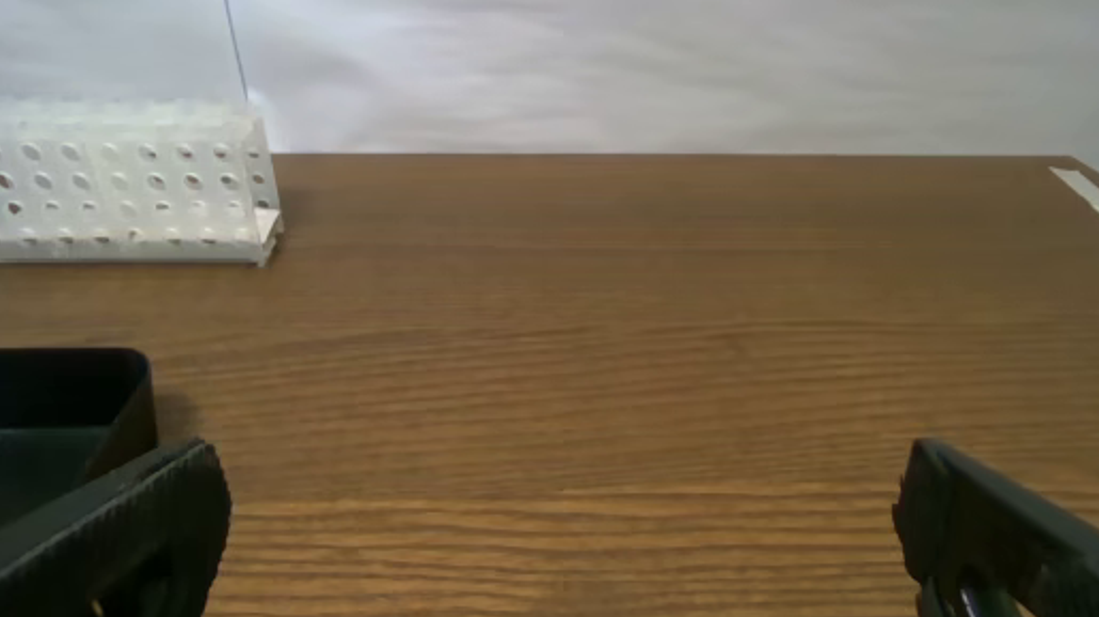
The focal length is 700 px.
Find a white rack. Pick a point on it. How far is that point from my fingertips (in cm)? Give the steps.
Where the fingertips would meet: at (567, 474), depth ~ 9.8 cm
White rack: at (86, 182), depth ~ 42.5 cm
Ahead = object depth - fingertip depth = 42.5 - 9.8 = 32.7 cm
Right of the fingertips ~ -29.4 cm
Down from the fingertips ~ -8.1 cm
Total distance = sqrt(ahead**2 + right**2 + down**2) = sqrt(32.7**2 + (-29.4)**2 + (-8.1)**2) = 44.7 cm
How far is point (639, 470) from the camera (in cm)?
32.6
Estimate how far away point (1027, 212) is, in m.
0.579
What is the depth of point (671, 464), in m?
0.329
